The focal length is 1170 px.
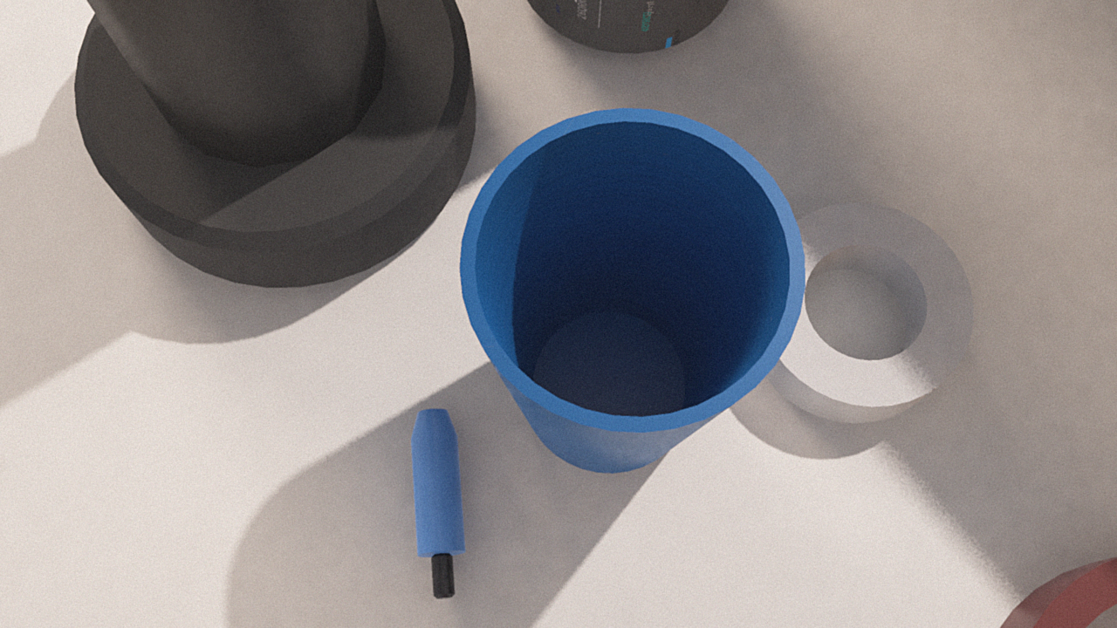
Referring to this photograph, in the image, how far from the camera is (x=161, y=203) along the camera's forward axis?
29.4cm

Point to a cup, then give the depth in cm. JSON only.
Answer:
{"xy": [630, 281], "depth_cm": 30.0}

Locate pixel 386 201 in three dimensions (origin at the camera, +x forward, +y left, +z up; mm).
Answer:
(298, 44, 29)

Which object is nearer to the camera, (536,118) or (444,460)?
(444,460)

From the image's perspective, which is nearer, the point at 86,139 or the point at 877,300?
the point at 86,139

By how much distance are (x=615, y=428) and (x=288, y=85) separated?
0.114 meters

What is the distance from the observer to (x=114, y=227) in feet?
1.082

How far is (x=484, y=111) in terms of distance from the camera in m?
0.342

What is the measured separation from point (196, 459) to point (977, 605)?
0.679 ft

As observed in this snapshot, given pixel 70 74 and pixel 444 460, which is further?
pixel 70 74

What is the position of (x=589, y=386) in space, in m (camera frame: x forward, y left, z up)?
(0.312, -0.008, -0.019)

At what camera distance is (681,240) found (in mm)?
271

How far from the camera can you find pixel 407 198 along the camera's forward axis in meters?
0.301

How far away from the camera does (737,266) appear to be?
25.6 centimetres

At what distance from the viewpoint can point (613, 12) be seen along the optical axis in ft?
1.057

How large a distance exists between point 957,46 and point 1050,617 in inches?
6.67

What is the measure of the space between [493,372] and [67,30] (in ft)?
0.548

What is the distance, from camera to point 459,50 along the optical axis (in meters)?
0.310
